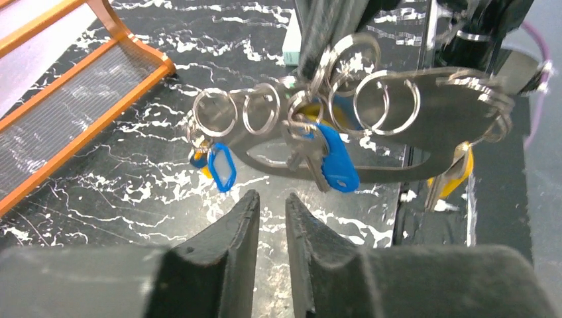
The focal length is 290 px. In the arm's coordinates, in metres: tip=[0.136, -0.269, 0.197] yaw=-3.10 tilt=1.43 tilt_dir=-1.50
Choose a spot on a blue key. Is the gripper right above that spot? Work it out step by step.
Blue key: pixel (333, 163)
Going straight down, the gripper lands at: (300, 268)
Error right in the image ≈ 0.032 m
Error up in the image ≈ 0.001 m
Image right, in the arm's axes = (cos(yaw), sin(yaw)) = (cos(-3.10), sin(-3.10)) = (-0.999, -0.042)
Image up, in the arm's axes = (-sin(yaw), cos(yaw)) = (0.042, -0.999)
Move = error right * image right + error up * image up = 0.032 * (-0.999, -0.042) + 0.001 * (0.042, -0.999) = (-0.032, -0.002) m
New position = tip + move = (0.136, -0.269) + (-0.032, -0.002) = (0.104, -0.271) m
Length of the move = sqrt((-0.032)^2 + (-0.002)^2) = 0.032 m
Lined up (within 0.02 m)? 0.032 >= 0.02, so no
